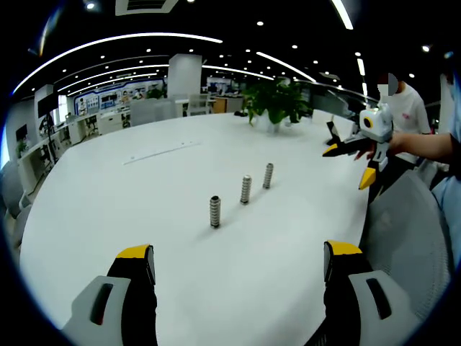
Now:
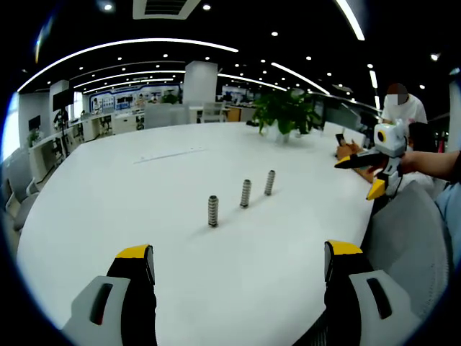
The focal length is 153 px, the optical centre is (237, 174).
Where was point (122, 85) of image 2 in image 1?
[106, 83]
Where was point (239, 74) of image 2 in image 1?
[224, 65]
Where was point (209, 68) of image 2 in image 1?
[194, 60]
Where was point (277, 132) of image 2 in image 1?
[268, 122]
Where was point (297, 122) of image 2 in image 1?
[287, 111]
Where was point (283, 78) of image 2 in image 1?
[268, 67]
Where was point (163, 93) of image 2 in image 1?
[148, 88]
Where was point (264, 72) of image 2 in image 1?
[249, 61]
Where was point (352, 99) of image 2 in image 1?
[339, 86]
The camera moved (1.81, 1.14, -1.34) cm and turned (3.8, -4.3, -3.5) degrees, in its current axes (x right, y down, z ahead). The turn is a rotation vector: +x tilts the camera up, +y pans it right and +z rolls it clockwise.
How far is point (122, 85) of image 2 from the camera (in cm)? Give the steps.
Same point in image 1: (106, 83)
Lens distortion: too large to triangulate
Estimated depth ≈ 459.8 cm
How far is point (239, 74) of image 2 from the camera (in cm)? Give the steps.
Same point in image 1: (224, 65)
Lens distortion: too large to triangulate
Estimated depth ≈ 563.8 cm
